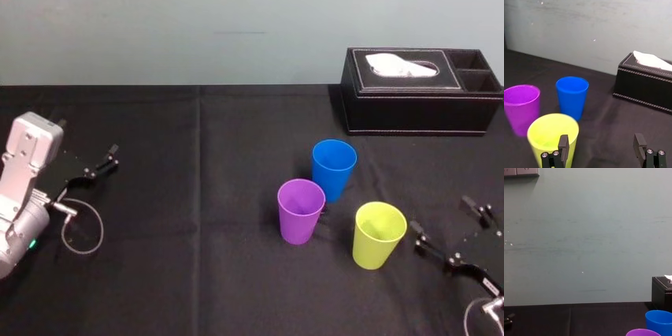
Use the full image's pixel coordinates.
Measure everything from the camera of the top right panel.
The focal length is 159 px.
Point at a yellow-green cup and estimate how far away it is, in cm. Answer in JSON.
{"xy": [550, 130], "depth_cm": 23.4}
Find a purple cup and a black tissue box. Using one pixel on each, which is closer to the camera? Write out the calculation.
Purple cup: at (519, 105), depth ≈ 24.1 cm
Black tissue box: at (662, 90), depth ≈ 37.0 cm
Depths: 24.1 < 37.0
Closer: purple cup
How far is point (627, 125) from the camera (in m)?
0.347
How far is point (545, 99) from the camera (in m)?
0.403
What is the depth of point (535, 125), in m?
0.209
